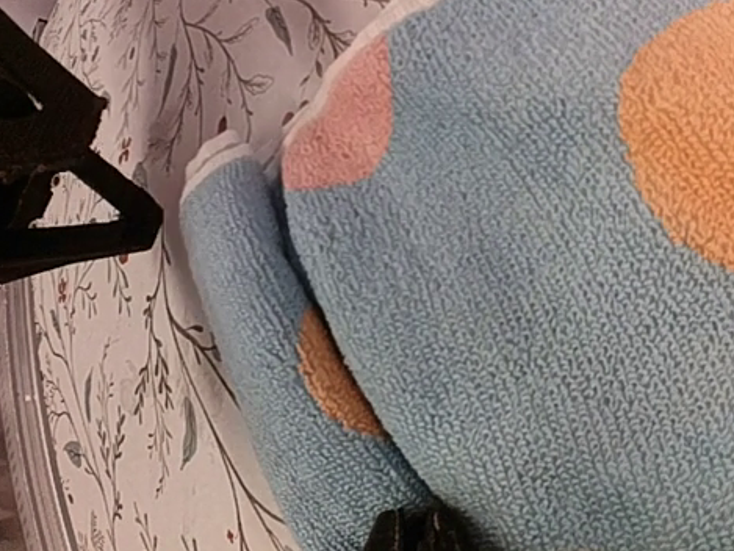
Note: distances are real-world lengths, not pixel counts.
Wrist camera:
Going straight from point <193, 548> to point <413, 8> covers 18 centimetres.
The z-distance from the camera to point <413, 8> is 10 centimetres.
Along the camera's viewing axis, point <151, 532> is 19 centimetres out.
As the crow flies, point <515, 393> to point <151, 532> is 18 centimetres.
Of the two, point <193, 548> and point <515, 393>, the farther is point <193, 548>.
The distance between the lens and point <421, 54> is 10 centimetres.
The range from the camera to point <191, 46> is 20 centimetres.
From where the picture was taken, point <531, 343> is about 8 centimetres away.
